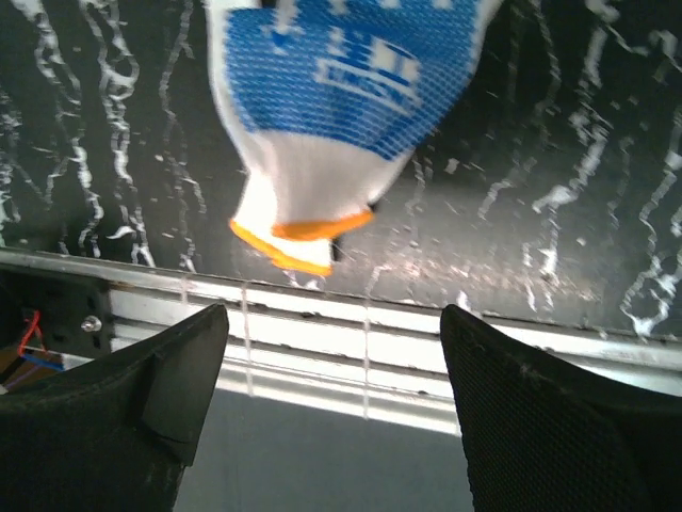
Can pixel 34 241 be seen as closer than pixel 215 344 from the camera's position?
No

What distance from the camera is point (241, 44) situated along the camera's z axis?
7.49 inches

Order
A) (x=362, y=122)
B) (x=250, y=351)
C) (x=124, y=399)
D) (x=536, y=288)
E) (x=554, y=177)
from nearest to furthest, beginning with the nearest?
(x=124, y=399) → (x=362, y=122) → (x=554, y=177) → (x=536, y=288) → (x=250, y=351)

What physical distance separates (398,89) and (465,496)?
0.290 m

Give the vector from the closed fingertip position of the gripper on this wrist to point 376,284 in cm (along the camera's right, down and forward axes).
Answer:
(2.6, -0.4, 12.9)

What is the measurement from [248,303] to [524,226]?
192mm

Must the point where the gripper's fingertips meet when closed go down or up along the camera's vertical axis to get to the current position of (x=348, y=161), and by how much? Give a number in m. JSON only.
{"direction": "up", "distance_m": 0.071}

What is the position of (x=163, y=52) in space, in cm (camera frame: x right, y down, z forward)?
(-11.2, -13.1, 26.1)

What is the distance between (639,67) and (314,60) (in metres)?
0.164

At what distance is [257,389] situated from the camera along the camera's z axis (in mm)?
325

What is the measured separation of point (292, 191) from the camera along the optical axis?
0.657 feet

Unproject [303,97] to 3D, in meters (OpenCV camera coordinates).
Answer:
(-0.018, -0.077, 0.197)

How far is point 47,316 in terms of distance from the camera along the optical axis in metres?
0.338

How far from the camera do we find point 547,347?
0.267 meters

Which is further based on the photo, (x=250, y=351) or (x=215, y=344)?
(x=250, y=351)

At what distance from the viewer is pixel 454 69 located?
0.214 meters

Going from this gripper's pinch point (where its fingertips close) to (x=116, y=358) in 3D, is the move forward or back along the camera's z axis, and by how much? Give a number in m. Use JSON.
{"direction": "back", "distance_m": 0.057}

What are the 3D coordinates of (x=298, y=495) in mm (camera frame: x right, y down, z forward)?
(-36, 198, 349)

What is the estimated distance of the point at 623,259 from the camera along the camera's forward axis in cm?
23.9

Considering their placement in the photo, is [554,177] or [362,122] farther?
[554,177]

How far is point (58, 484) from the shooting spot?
0.064 meters

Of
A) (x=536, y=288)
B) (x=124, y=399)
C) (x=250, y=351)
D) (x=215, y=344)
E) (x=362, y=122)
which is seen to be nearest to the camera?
(x=124, y=399)

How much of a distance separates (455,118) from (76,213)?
28.0cm

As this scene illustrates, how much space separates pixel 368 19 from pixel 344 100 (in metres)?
0.052

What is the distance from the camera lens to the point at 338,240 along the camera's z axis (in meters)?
0.274

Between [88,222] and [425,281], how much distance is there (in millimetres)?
252

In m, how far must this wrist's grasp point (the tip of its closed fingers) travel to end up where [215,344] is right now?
0.042
